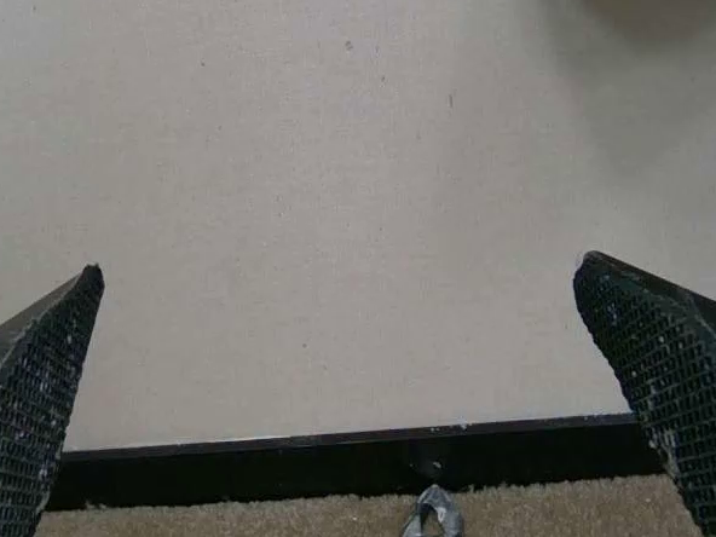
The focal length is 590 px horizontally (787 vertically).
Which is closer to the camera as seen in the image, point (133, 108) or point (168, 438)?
point (133, 108)

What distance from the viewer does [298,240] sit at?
49.4cm

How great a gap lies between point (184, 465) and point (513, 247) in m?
0.34

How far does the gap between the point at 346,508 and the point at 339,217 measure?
221 millimetres

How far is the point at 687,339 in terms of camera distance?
102mm

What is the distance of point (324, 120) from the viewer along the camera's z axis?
45.7cm

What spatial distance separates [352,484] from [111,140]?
326 mm

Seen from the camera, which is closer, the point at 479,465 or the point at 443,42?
the point at 443,42

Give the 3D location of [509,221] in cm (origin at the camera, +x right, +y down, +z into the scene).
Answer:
(12.3, -2.9, 50.2)

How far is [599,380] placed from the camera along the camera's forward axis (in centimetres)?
56.3

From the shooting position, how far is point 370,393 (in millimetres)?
555

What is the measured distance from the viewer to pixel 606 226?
0.51m

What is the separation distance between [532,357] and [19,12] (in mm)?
473

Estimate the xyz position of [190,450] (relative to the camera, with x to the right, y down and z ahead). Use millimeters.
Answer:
(-160, 131, 559)

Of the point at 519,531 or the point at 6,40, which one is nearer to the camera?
the point at 6,40

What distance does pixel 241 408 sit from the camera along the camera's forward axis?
55.1 cm

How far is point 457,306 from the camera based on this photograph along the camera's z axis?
1.733 ft

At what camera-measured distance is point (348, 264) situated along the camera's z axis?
0.51 m

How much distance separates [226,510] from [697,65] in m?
0.49

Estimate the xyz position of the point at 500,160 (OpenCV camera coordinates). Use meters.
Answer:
(0.111, -0.064, 0.481)

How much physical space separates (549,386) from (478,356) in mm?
71
